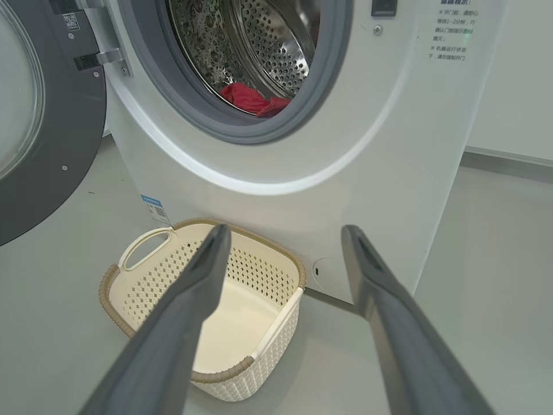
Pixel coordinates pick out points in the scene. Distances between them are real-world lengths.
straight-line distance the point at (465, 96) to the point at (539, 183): 75.6 centimeters.
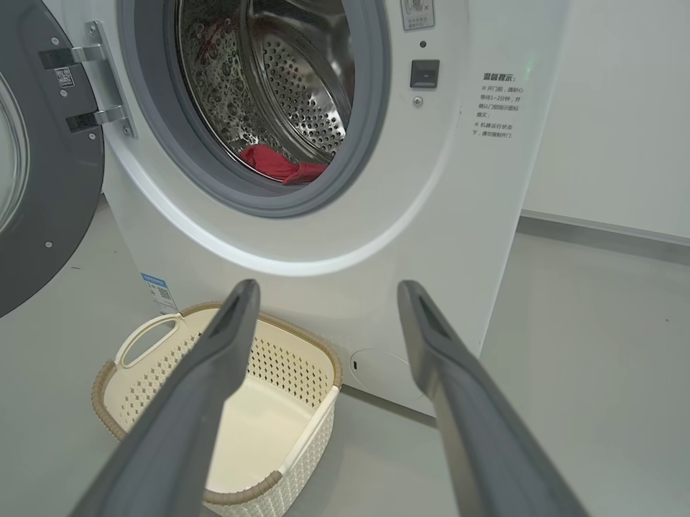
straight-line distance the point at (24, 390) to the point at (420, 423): 69.0 centimeters.
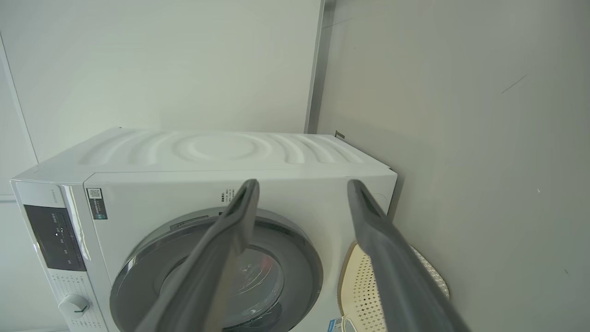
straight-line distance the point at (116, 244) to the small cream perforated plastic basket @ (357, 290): 59.4 centimeters.
